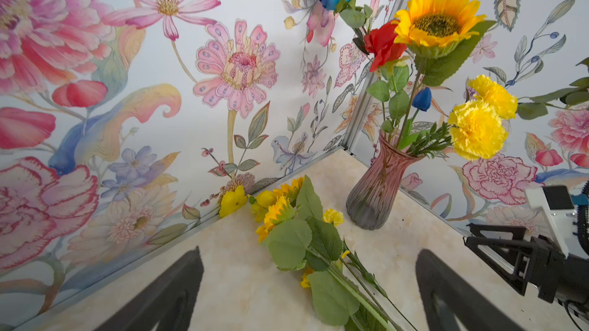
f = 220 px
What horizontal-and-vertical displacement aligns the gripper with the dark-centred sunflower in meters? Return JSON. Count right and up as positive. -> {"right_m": 0.143, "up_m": 0.087}
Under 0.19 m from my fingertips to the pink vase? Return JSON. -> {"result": false}
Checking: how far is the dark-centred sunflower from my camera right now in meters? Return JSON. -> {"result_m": 0.246}
